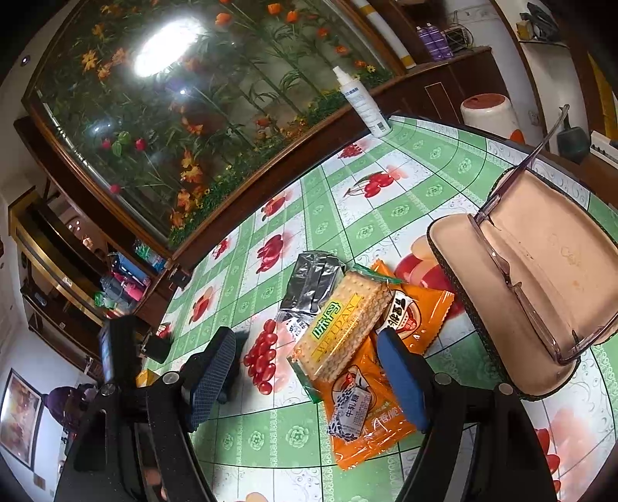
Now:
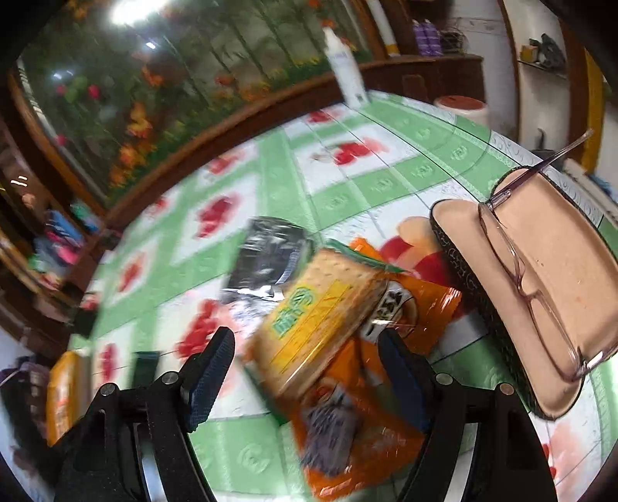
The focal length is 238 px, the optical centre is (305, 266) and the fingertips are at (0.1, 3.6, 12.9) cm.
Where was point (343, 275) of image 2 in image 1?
[359, 290]
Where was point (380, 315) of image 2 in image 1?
[392, 318]
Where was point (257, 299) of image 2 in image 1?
[305, 314]
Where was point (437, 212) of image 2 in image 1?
[434, 230]
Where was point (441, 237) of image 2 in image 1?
[434, 251]
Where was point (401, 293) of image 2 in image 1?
[405, 299]
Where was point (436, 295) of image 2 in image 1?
[433, 298]
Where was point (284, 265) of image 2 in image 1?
[324, 287]
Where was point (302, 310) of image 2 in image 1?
[332, 318]
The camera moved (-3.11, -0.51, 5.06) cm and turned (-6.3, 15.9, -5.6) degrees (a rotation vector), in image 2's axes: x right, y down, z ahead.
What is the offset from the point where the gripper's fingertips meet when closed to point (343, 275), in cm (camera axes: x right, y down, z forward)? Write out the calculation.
Same point in image 1: (359, 290)
Lens distortion: small
With the camera's turn undone = (359, 290) rotated by (6.3, -15.9, 5.6) degrees = (291, 265)
Shift in x = 291 - 343 = -52 px
Pixels from centre = 291 - 305 = -14 px
Depth = (focal length * move right - pixels from centre * move ahead) / shift = (238 * (-3.11) - (-14) * 5.06) / (-52) = (-740.18 - (-70.84)) / (-52) = -669.34 / (-52) = 12.9 cm
Right of the camera = (x - centre x) * depth / focal length = (343 - 305) * 12.9 / 238 = 2.1 cm
Down from the camera = (y - centre y) * depth / focal length = (275 - 266) * 12.9 / 238 = 0.5 cm
Offset = (right, down, depth) - fingertips = (2.1, 0.5, 12.9) - (0.1, 3.6, 12.9) = (2.0, -3.1, 0.0) cm
If I closed now, would that point be between the fingertips? no
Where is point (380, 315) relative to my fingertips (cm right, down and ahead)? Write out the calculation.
Same point in image 1: (392, 318)
Lens distortion: small
With the camera's turn undone = (392, 318) rotated by (6.3, -15.9, 5.6) degrees = (318, 293)
Shift in x = 318 - 380 = -62 px
Pixels from centre = 318 - 305 = 13 px
Depth = (focal length * move right - pixels from centre * move ahead) / shift = (238 * (-3.11) - 13 * 5.06) / (-62) = (-740.18 - 65.78) / (-62) = -805.96 / (-62) = 13.0 cm
Right of the camera ~ 4.3 cm
Down from the camera ~ 2.8 cm
Offset = (right, down, depth) - fingertips = (4.3, 2.8, 13.0) - (0.1, 3.6, 12.9) = (4.2, -0.8, 0.1) cm
If I closed now, would that point be between the fingertips? maybe
